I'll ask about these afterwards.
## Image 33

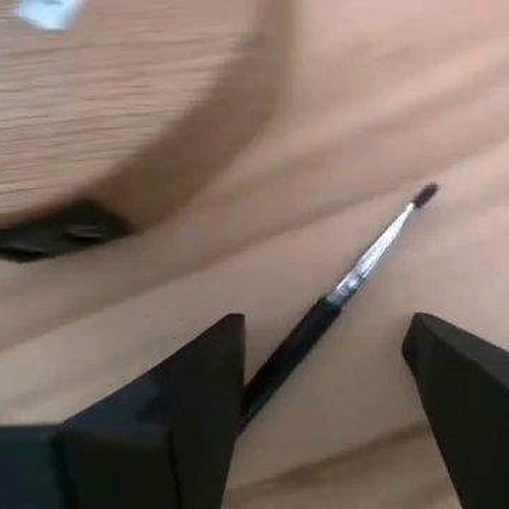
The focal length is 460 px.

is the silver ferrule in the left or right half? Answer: right
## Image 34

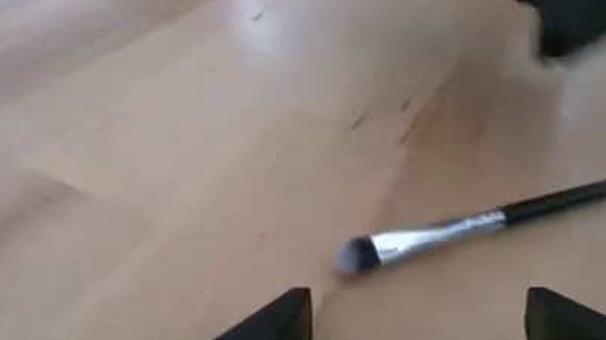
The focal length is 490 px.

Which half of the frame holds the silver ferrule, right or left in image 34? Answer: right
